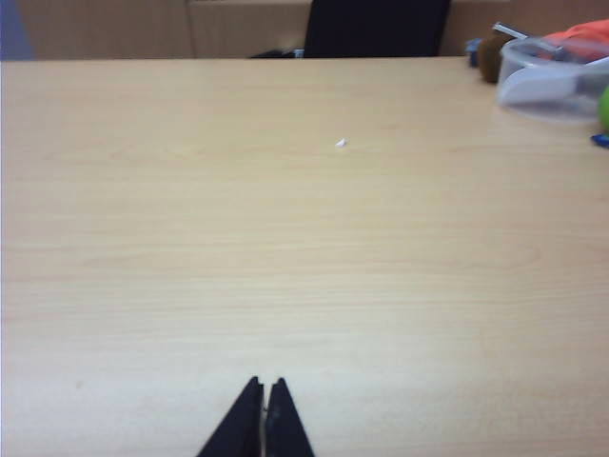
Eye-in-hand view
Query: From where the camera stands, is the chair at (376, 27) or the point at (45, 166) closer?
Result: The point at (45, 166) is the nearer one.
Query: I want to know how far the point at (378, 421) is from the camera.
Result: Maybe 8.9 inches.
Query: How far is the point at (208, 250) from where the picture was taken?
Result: Depth: 13.6 inches.
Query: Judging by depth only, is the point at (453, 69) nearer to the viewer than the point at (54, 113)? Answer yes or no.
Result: no
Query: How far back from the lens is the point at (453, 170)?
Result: I'd estimate 18.1 inches.
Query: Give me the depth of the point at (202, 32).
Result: 55.9 inches from the camera.
